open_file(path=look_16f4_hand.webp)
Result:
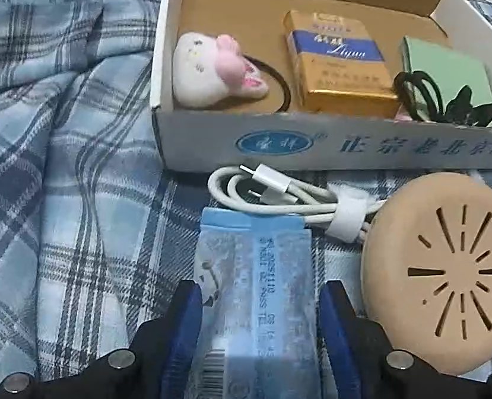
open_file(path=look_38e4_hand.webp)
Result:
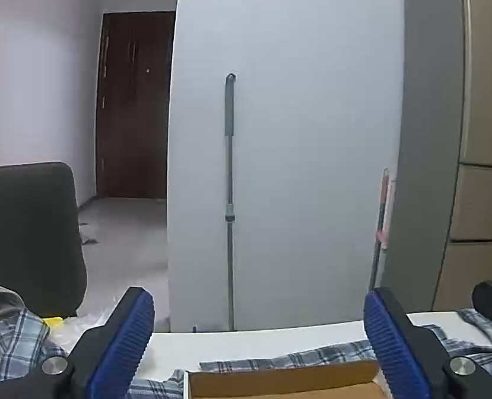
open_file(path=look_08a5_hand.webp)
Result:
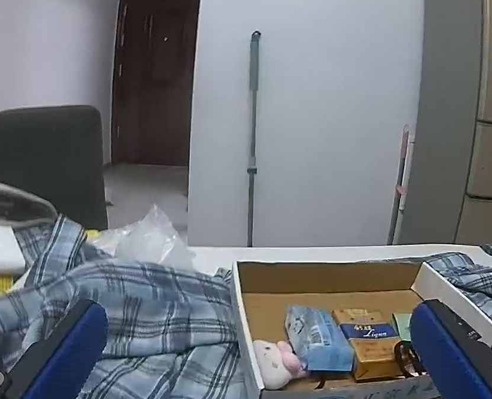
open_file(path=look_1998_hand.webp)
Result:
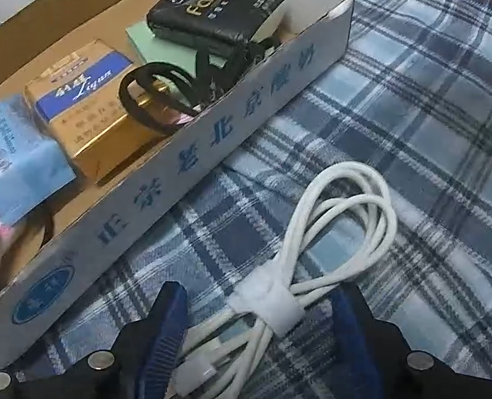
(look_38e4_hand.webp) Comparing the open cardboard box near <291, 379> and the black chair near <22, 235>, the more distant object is the black chair.
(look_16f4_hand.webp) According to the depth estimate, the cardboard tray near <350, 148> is 15.2 centimeters from the camera.
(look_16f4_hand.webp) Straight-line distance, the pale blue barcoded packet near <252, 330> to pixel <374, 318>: 4.9 centimeters.
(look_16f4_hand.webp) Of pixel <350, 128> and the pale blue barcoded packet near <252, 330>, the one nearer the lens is the pale blue barcoded packet near <252, 330>.
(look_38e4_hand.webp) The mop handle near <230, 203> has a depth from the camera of 143.4 centimeters.
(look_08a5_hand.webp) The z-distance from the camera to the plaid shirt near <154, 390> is 23.6 centimeters.
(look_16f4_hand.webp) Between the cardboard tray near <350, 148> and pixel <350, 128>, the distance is 1.5 centimeters.
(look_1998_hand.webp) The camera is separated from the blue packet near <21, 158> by 13.3 centimeters.
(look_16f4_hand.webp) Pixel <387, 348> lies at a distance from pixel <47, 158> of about 16.7 centimeters.
